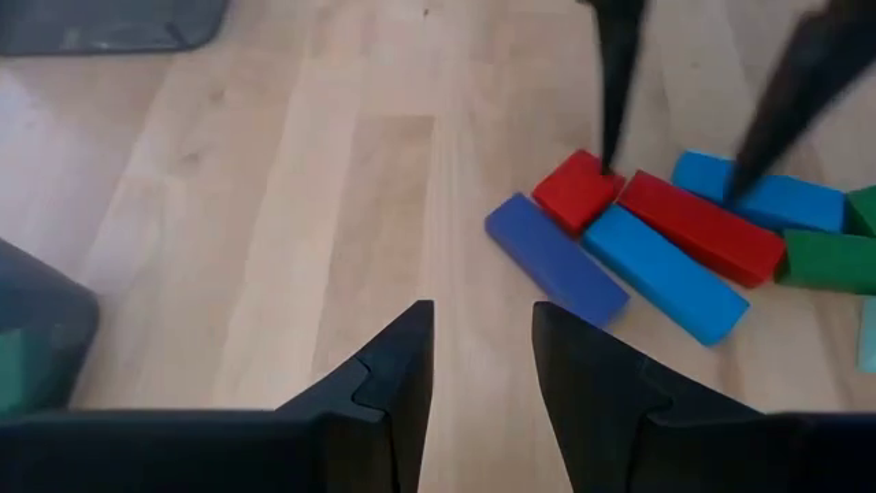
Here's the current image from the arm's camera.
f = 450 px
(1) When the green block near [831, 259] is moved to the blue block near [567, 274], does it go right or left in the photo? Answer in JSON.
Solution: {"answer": "left"}
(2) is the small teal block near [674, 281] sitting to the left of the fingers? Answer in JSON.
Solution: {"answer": false}
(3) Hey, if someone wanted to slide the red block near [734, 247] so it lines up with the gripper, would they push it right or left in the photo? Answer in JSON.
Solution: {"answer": "left"}
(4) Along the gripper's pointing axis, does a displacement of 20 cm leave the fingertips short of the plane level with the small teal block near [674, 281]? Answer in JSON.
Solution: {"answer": false}
